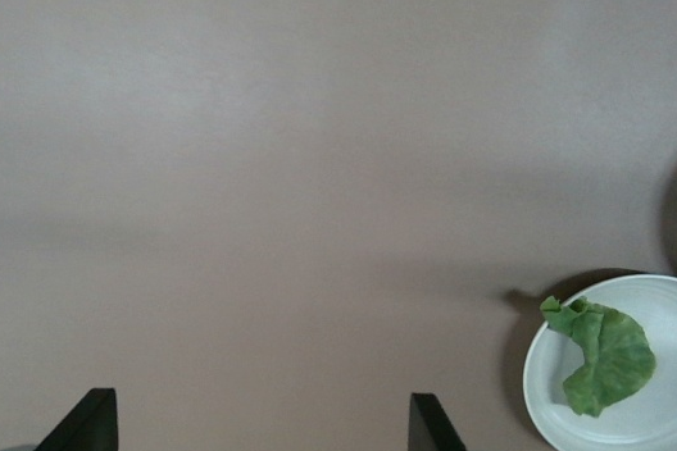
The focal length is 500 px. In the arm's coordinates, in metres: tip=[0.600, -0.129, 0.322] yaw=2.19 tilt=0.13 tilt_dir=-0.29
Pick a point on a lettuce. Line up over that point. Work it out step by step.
Lettuce: pixel (619, 359)
Where the gripper would land: (319, 237)
Offset right in the image: about 0.279 m
Offset up in the image: about -0.110 m
Image right, in the arm's axes = (cos(yaw), sin(yaw)) = (cos(2.19), sin(2.19)) = (-0.580, 0.814)
Image up, in the arm's axes = (-sin(yaw), cos(yaw)) = (-0.814, -0.580)
Move = offset right * image right + offset up * image up = 0.279 * (-0.580, 0.814) + (-0.110) * (-0.814, -0.580) = (-0.072, 0.291) m
New position = tip + move = (0.600, -0.129) + (-0.072, 0.291) = (0.528, 0.162) m
Length of the move = sqrt((-0.072)^2 + 0.291^2) = 0.300 m
Already lined up (within 0.02 m)? 0.300 >= 0.02, so no
